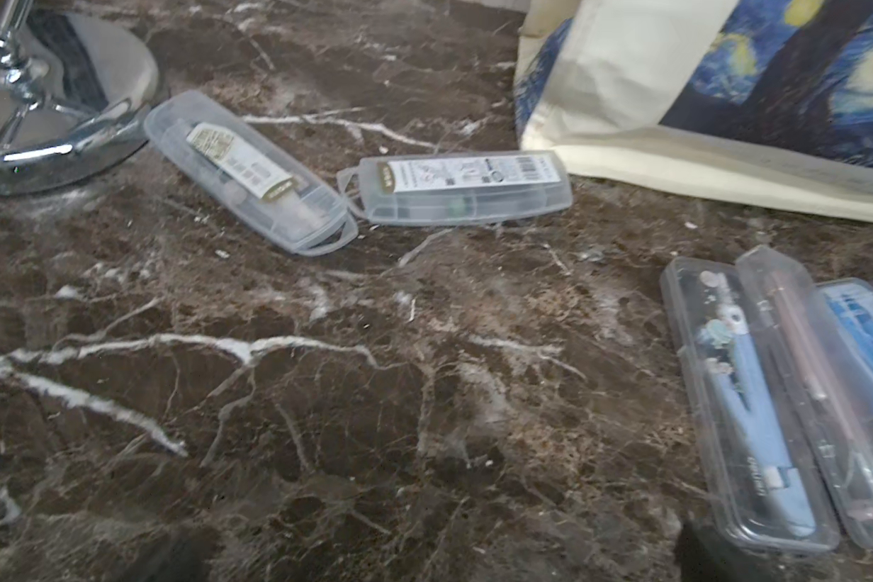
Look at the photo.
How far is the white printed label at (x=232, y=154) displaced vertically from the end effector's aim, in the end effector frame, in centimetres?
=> Looks like 2.9 centimetres up.
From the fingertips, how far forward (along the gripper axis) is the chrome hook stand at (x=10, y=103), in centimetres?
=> 21.3 centimetres from the fingertips.
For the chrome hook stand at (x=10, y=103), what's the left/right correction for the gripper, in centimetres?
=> Looks like 23.4 centimetres to the left.
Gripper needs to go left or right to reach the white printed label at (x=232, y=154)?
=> Left, judging by the image.
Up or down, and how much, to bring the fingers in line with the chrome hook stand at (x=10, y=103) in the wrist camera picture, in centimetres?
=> About 5.3 centimetres up.
